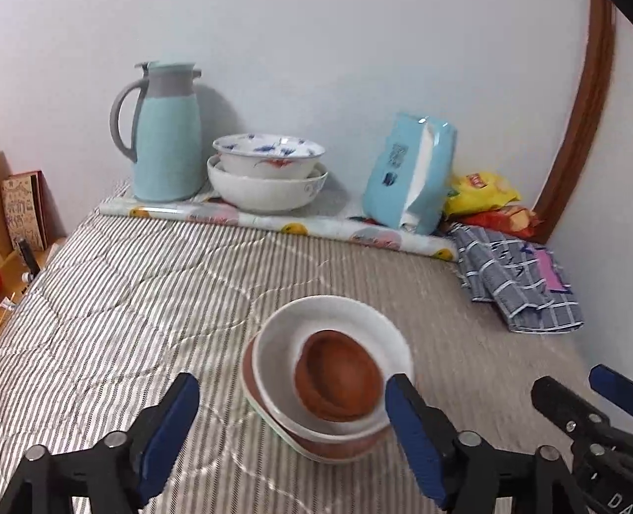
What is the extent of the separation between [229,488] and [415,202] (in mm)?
422

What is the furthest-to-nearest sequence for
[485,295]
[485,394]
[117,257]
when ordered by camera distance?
1. [485,295]
2. [117,257]
3. [485,394]

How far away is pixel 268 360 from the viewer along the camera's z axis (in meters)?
0.207

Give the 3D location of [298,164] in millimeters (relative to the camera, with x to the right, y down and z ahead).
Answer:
(-23, -133, 422)

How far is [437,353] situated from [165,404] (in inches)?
12.48

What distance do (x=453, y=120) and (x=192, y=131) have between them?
49.1 centimetres

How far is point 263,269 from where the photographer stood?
1.254ft

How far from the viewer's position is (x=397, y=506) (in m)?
0.182

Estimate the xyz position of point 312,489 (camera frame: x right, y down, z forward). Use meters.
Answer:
(0.001, 0.180, 0.187)

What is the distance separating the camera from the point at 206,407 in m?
0.228

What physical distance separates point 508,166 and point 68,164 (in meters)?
1.019

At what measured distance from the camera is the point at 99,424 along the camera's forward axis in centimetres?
18.4

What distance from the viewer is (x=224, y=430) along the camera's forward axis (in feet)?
0.705

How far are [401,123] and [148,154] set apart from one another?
15.85 inches

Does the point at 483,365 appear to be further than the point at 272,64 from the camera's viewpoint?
No

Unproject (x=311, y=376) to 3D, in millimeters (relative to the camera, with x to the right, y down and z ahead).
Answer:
(-3, 82, 200)

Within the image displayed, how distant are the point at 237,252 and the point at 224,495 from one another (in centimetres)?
29.9

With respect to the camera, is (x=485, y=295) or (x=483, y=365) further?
(x=485, y=295)

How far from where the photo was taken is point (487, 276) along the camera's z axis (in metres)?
0.393

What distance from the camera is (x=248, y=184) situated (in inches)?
15.75

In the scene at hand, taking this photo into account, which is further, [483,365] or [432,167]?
[432,167]

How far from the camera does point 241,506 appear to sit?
0.166 metres

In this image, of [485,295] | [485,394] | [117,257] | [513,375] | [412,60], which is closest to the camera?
[485,394]
